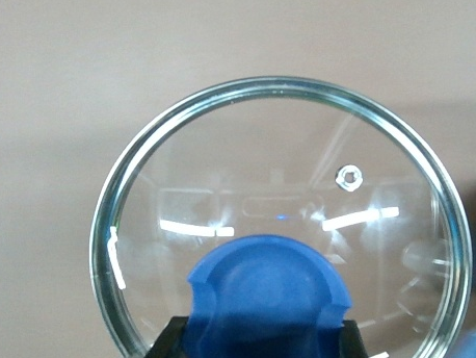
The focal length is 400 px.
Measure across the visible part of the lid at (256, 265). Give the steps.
True span ≈ 17.0 cm
Edge pixels: (114, 339), (443, 168)
Apparent span = √((443 - 114)² + (339 - 168)²) = 371 px
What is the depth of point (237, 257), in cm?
13.9
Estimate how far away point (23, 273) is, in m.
0.457
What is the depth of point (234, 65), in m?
0.371
